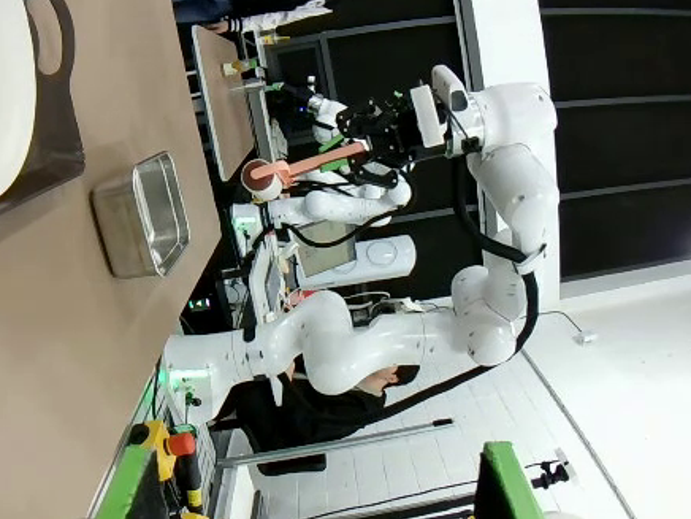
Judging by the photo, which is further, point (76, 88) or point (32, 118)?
point (76, 88)

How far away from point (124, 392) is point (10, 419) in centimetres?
21.6

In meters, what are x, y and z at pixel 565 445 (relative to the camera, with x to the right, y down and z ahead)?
(1.402, 1.149, 3.333)

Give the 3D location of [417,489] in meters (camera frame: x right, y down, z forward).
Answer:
(0.448, 1.377, 3.266)

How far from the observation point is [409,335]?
104.5 centimetres

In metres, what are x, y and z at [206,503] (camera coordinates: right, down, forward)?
(-0.315, 0.558, 1.212)

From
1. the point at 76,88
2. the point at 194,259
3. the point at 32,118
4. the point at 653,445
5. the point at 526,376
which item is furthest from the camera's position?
the point at 526,376

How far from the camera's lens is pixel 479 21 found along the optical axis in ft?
14.607

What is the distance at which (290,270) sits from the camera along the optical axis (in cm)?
327.7

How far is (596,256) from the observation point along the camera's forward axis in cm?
512.8

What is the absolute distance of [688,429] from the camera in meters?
3.105

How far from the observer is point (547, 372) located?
4141 mm

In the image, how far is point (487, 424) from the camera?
3741mm

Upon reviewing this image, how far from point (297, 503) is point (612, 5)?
4.763 m

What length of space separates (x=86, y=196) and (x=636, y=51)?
526.3 cm

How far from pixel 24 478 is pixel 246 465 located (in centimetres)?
116.9

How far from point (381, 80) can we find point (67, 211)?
15.272ft

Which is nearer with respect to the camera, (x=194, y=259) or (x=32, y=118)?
(x=32, y=118)

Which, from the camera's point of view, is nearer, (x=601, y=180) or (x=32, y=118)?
(x=32, y=118)

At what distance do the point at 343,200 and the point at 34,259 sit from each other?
5.866 ft

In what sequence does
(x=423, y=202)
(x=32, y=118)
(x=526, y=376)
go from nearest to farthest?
(x=32, y=118), (x=526, y=376), (x=423, y=202)

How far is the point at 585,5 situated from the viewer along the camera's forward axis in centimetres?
444.0

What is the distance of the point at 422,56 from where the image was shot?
4782 millimetres
